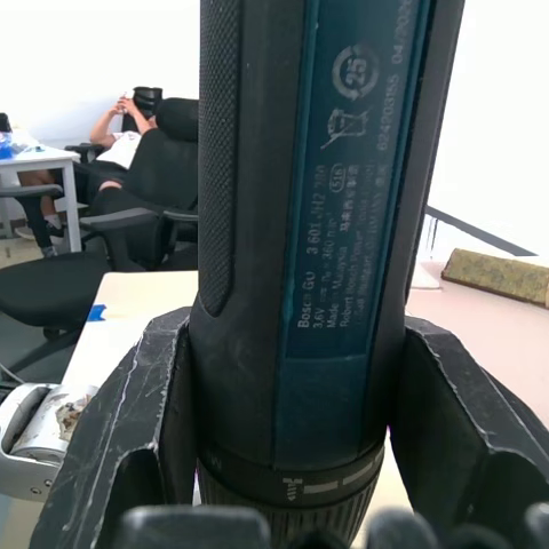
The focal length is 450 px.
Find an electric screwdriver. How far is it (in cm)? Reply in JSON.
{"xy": [323, 94], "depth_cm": 5.5}
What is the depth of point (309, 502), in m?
0.076
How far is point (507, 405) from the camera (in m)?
0.061
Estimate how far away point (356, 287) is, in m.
0.063
